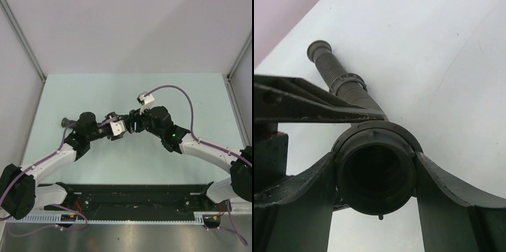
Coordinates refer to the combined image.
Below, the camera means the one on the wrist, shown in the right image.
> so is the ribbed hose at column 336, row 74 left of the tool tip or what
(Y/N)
Y
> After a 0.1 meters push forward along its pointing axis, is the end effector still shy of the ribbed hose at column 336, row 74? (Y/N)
Y
